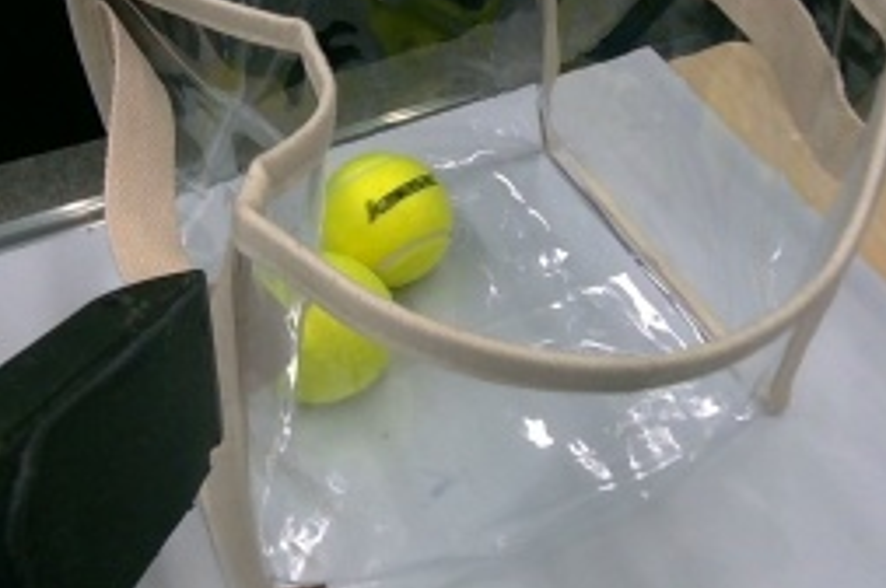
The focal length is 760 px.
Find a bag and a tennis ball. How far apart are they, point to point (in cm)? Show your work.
Bag: pixel (572, 15), depth ≈ 37.2 cm
Tennis ball: pixel (386, 208), depth ≈ 36.6 cm
Difference across the image ≈ 13.0 cm
Depth difference = 37.2 − 36.6 = 0.6 cm
Distance = √(difference across the image² + depth difference²) = √(13.0² + 0.6²) = 13.0 cm
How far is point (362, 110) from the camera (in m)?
0.451
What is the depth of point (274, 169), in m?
0.165
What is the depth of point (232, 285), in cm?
16.4
